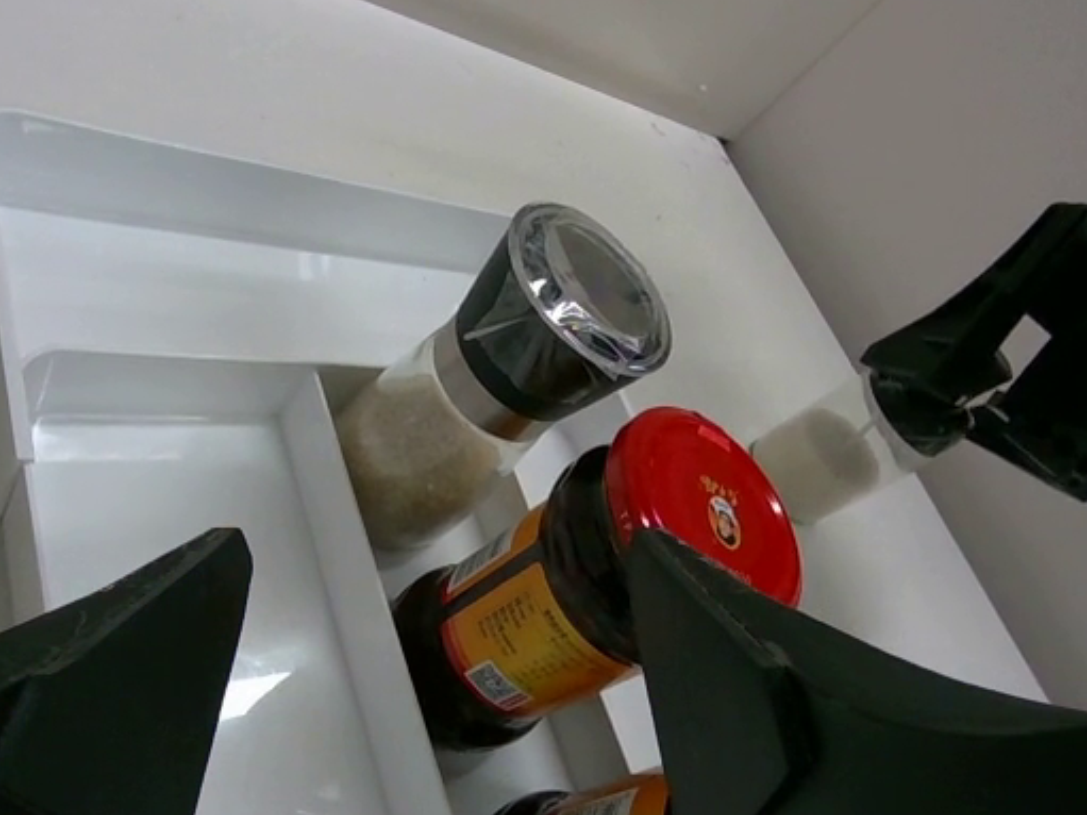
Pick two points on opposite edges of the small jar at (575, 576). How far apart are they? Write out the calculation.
Physical span ≈ 12.5 cm
Edge pixels: (407, 659), (766, 484)
Span in the image = √((766 − 407)² + (659 − 484)²) = 399 px
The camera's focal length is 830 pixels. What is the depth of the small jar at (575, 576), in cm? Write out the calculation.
Depth = focal length × physical span / span in the image = 830 × 12.5 / 399 = 26.0 cm
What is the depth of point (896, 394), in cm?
45.2
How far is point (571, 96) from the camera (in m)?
0.650
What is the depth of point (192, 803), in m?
0.121
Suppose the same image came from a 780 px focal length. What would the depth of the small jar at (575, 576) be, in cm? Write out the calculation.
Depth = focal length × physical span / span in the image = 780 × 12.5 / 399 = 24.4 cm
